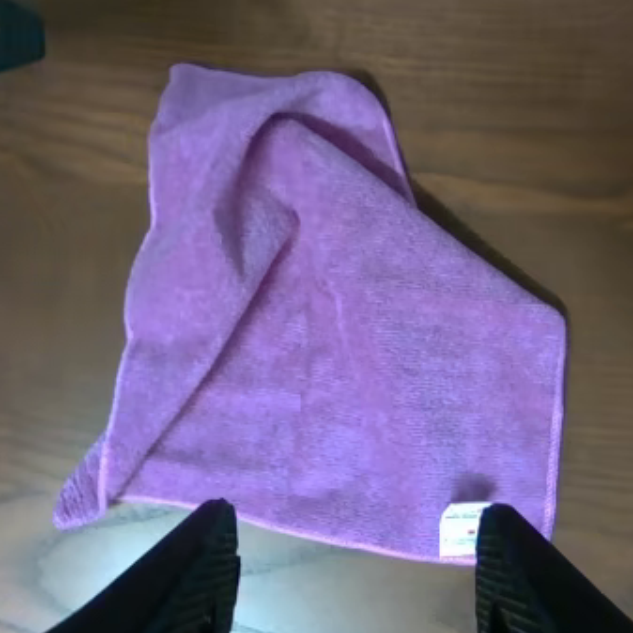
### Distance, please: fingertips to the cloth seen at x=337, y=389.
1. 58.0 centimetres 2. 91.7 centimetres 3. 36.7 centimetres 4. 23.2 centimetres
4

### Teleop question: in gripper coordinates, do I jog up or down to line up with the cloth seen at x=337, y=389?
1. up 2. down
2

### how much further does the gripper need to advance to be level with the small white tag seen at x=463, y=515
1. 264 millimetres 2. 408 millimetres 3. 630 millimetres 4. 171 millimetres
4

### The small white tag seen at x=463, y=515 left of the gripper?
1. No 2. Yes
1

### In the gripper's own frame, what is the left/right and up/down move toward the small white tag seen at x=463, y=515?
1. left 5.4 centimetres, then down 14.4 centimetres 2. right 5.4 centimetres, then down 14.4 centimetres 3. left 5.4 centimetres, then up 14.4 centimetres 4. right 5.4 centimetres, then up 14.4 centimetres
2

